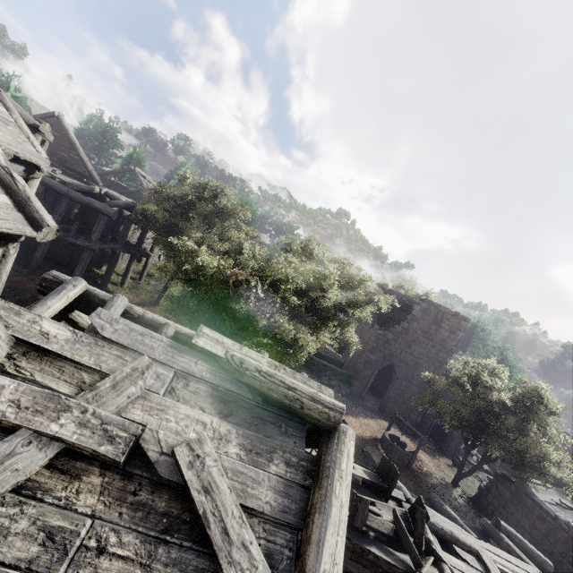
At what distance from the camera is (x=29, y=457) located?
2.51 metres

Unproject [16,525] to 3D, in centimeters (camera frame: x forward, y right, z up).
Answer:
(226, -213, -188)

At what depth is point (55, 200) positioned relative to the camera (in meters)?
18.6

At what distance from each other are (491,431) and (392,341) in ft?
28.1

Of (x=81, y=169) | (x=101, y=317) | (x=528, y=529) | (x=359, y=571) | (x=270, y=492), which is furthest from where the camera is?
(x=81, y=169)

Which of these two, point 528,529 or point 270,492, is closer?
point 270,492

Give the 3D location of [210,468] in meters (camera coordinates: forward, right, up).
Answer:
(3.01, -0.79, -1.91)

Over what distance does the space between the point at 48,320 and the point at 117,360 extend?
949 mm

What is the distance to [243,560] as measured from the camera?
2.65m

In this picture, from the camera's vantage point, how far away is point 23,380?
116 inches

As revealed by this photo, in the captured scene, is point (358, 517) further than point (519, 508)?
No

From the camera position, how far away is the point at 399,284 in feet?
94.4

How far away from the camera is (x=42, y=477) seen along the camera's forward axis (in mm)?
2512

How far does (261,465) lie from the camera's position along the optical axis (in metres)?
3.41

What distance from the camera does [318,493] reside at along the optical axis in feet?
10.9

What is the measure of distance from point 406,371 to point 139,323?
2258 cm

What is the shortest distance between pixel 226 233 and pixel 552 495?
25.8m

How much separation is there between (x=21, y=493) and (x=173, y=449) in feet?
3.90

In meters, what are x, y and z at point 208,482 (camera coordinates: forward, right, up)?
(2.91, -0.80, -1.99)

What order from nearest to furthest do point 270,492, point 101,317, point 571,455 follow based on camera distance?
1. point 270,492
2. point 101,317
3. point 571,455

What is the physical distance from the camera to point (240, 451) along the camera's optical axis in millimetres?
3410

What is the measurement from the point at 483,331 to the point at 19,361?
52518 millimetres

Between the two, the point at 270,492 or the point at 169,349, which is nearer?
the point at 270,492
